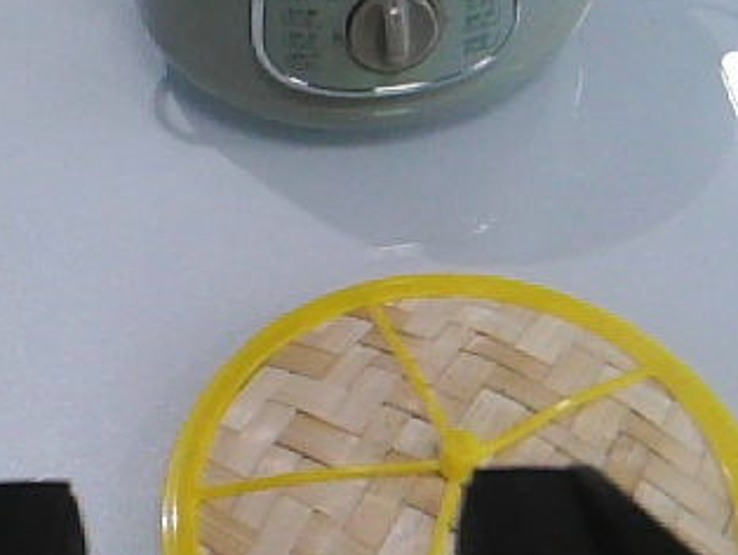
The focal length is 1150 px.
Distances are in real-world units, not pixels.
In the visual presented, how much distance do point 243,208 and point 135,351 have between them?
0.323 feet

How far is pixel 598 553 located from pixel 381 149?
19.78 inches

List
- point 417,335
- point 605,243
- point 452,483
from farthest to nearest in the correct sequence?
1. point 605,243
2. point 417,335
3. point 452,483

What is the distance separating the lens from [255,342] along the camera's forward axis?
19.12 inches

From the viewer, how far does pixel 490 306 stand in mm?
493

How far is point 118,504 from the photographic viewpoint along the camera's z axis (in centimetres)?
45.6

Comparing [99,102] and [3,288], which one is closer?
[3,288]

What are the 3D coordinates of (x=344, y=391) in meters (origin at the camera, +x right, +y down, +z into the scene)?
(-0.010, 0.044, 0.455)

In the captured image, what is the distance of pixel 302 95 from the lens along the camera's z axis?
1.792ft

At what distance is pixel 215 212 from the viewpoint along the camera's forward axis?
0.562 m

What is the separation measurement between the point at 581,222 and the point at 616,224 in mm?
16

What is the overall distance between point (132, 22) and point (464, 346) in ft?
1.034

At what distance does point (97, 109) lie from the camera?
61.3cm

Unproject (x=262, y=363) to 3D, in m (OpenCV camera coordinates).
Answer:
(-0.044, 0.035, 0.475)

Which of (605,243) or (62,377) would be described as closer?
(62,377)

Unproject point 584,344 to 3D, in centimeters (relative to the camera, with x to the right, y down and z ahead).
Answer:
(8.5, 2.7, 47.9)

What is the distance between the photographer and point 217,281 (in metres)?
0.533

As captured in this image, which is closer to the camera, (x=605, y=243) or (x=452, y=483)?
(x=452, y=483)

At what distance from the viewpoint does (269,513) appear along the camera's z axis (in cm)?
42.3

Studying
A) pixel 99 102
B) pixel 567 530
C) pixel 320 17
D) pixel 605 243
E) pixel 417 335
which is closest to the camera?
pixel 567 530

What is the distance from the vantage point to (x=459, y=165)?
58.2 cm

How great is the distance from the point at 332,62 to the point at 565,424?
19.4 centimetres

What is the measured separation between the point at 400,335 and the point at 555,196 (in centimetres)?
13.5
